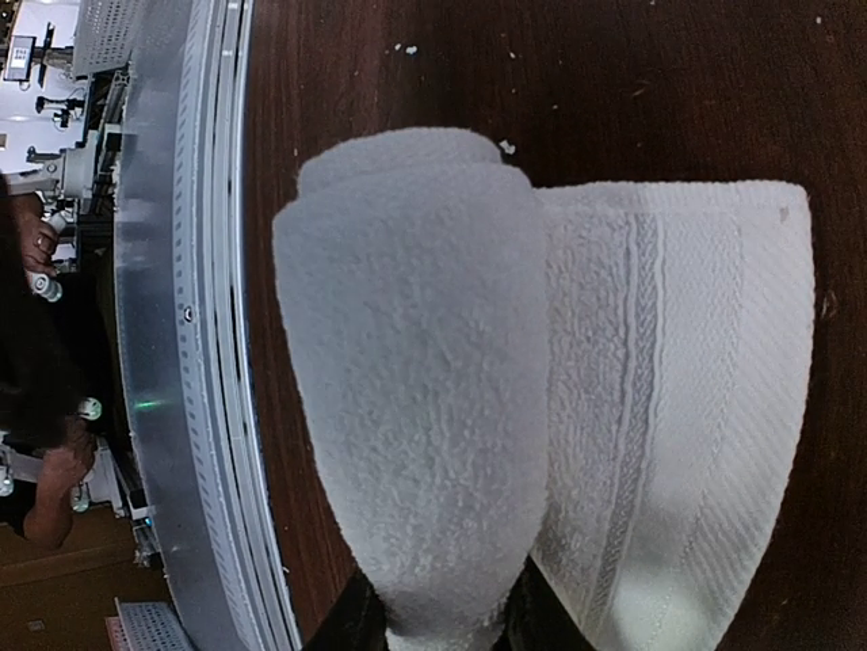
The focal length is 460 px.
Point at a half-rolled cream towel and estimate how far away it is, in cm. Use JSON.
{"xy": [411, 243], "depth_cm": 5.9}
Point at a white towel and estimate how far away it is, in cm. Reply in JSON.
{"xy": [640, 345], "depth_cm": 7.8}
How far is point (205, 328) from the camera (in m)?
0.252
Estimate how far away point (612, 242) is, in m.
0.081
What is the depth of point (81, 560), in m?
1.623
